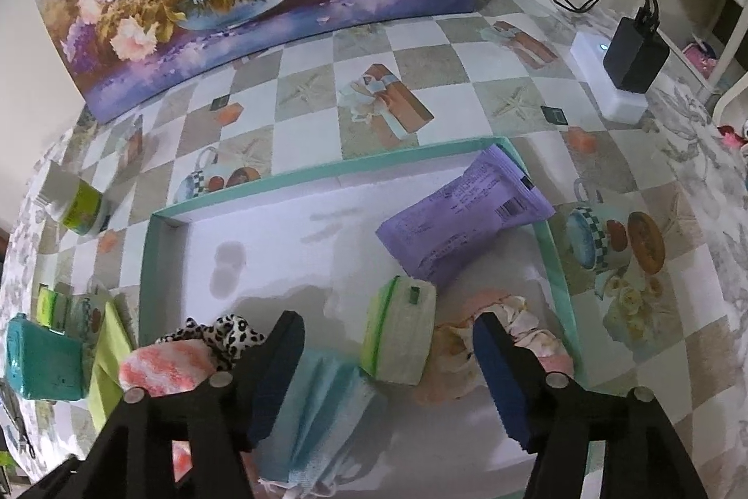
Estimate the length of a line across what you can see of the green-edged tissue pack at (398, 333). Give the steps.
Actual size ≈ 4.7 cm
Edges: (389, 383), (409, 276)
Size in the image = √((409 - 389)² + (383 - 276)²) = 109 px
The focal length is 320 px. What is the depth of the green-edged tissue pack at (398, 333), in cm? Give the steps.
Depth = focal length × actual size / size in the image = 320 × 4.7 / 109 = 13.8 cm
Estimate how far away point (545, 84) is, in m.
0.26
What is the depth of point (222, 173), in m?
0.26
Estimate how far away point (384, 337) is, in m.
0.13
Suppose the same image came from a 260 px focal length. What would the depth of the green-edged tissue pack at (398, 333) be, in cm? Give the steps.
Depth = focal length × actual size / size in the image = 260 × 4.7 / 109 = 11.2 cm
